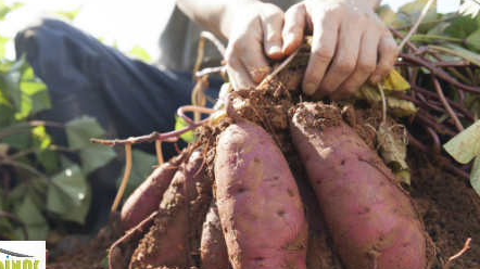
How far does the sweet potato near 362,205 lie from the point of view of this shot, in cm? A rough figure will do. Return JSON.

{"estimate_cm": 49}

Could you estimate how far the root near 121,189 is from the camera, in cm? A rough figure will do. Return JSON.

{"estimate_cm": 63}

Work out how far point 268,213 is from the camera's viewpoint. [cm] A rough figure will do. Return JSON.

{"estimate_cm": 48}

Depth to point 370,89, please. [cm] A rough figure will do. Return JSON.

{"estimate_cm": 58}

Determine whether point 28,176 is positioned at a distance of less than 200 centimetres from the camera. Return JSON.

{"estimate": true}

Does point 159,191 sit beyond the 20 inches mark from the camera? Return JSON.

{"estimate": true}

